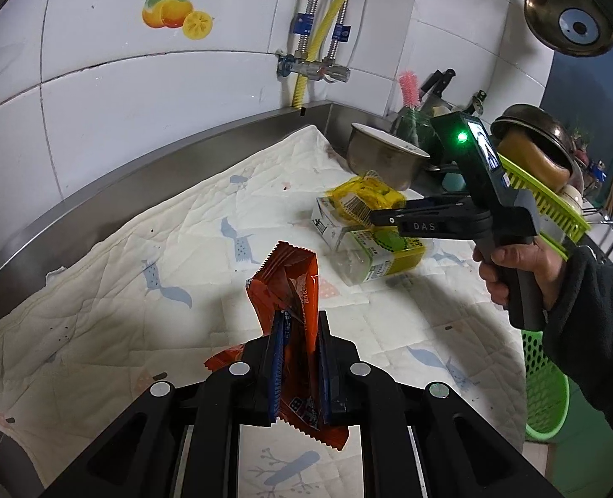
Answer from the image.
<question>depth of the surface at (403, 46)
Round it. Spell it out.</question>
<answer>Forty-six centimetres</answer>
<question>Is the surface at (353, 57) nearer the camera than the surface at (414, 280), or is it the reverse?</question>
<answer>The surface at (414, 280)</answer>
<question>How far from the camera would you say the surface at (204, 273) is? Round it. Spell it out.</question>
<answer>Twenty-seven centimetres</answer>
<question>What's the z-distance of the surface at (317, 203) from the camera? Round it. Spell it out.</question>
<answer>Thirty-five centimetres</answer>
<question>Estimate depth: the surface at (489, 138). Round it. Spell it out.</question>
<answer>Eighteen centimetres</answer>
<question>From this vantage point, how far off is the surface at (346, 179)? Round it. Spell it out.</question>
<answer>Fifty-one centimetres</answer>
